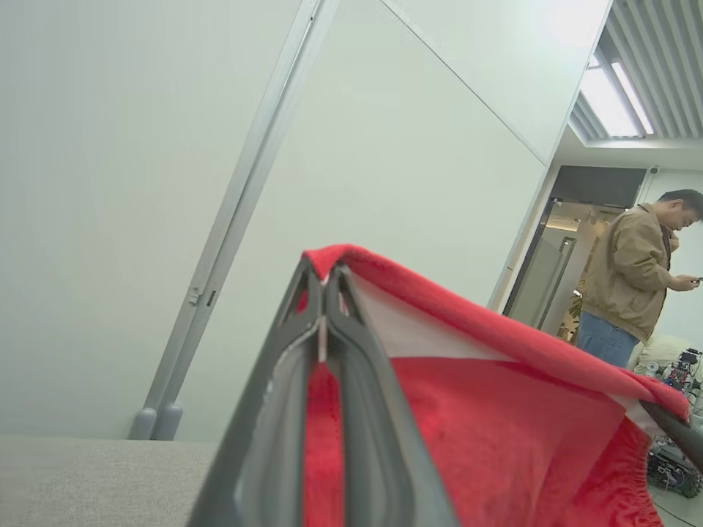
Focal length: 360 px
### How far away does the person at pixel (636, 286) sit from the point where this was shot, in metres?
2.042 m from the camera.

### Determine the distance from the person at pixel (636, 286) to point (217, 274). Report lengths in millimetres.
roughly 2228 mm

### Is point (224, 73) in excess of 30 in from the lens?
no

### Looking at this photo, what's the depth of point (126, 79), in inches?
Its depth is about 19.3 in.

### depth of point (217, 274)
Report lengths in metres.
Roughly 0.671 m.

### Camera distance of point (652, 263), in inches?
It's about 77.4 in away.

